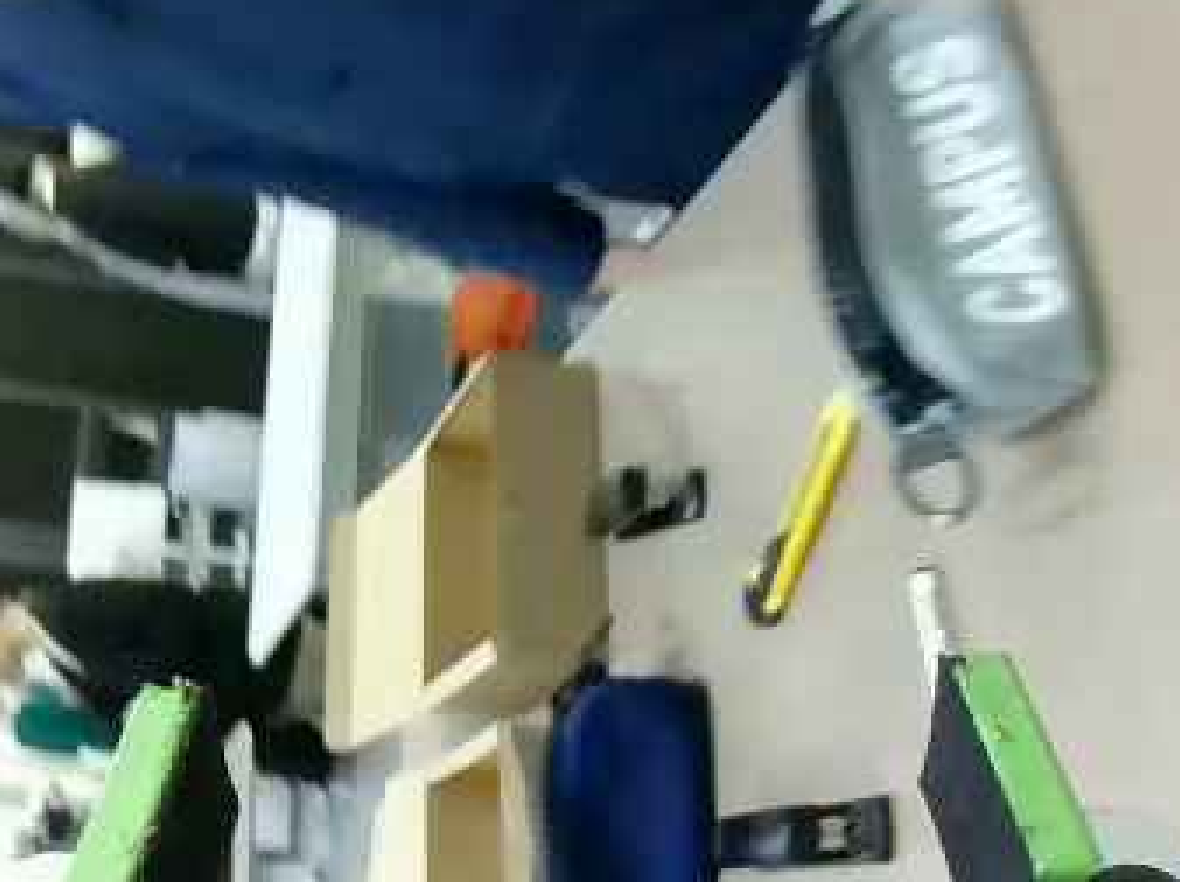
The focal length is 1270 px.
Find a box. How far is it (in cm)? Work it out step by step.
Position in the image: (453, 568)
Opposite edges: (467, 383), (467, 715)
Size in the image = 715 - 383 = 332 px
True size: about 26.7 cm
Distance from the camera = focal length * true size / size in the image = 1270 * 26.7 / 332 = 102.1 cm
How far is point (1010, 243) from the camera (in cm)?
51.3
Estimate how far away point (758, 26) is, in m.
0.796
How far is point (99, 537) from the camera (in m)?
5.259
